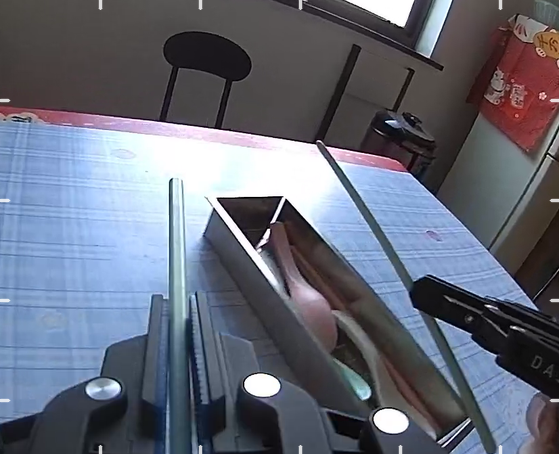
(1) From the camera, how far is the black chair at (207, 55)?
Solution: 1.050 m
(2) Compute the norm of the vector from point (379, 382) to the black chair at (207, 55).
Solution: 0.986 m
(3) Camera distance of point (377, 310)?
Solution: 0.340 m
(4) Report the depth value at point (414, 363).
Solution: 0.310 m
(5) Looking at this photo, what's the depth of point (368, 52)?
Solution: 1.518 m
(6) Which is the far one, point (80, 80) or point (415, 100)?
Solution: point (415, 100)
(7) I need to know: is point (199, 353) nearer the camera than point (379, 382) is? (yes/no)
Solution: yes
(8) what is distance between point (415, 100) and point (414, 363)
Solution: 1.708 m
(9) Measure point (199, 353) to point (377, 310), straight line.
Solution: 0.271 m
